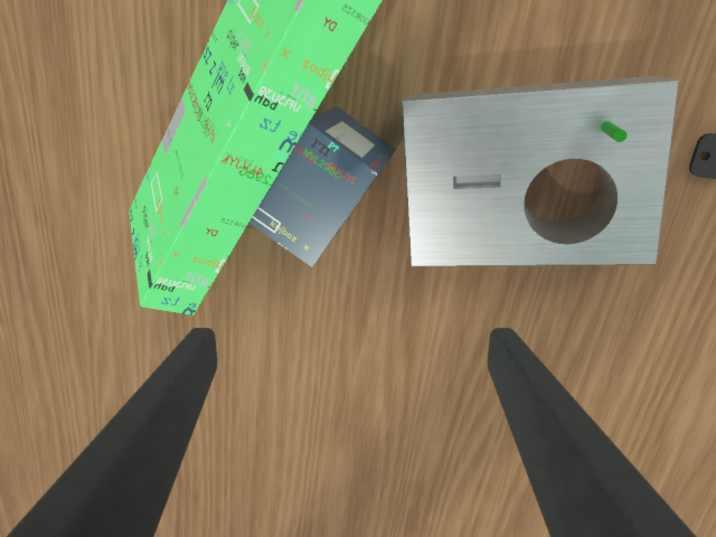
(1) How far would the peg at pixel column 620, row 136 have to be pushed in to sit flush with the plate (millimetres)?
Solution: 22
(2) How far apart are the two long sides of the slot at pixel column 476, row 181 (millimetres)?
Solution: 5
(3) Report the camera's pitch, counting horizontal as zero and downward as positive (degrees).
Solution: 65
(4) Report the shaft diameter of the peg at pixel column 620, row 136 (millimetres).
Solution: 4
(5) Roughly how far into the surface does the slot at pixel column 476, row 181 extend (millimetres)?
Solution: 4
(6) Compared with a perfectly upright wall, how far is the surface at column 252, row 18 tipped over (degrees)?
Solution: 39
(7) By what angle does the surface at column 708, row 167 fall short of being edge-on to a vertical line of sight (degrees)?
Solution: 90
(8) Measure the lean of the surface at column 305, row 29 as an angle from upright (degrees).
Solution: 51
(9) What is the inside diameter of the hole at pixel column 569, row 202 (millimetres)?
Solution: 36
